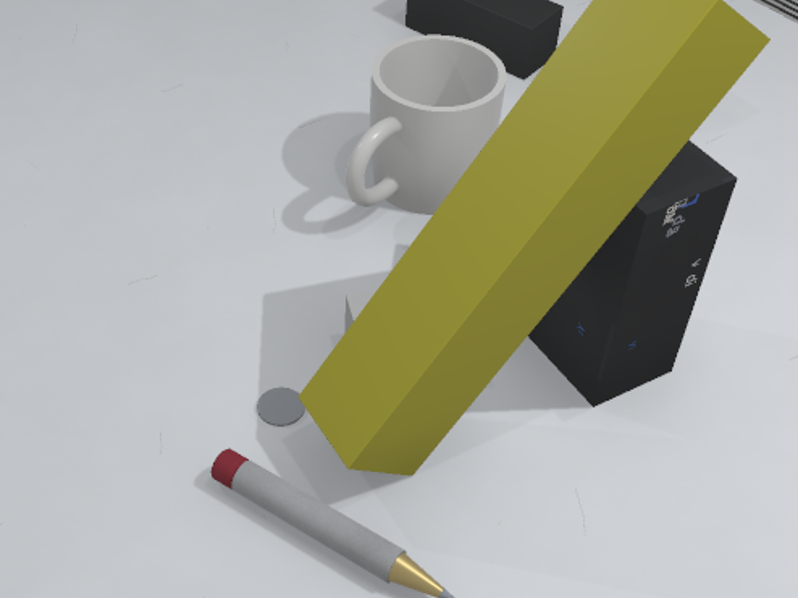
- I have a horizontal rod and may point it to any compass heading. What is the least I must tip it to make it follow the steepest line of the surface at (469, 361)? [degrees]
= 90
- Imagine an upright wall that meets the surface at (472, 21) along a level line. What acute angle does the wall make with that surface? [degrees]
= 0
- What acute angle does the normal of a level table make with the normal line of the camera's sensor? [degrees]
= 45
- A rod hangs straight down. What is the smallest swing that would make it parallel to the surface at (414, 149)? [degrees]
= 1
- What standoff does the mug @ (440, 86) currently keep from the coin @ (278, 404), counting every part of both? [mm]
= 119
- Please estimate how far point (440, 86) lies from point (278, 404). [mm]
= 232
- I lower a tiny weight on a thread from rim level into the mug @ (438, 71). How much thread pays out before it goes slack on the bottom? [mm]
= 68
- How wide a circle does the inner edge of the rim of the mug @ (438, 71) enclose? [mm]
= 65
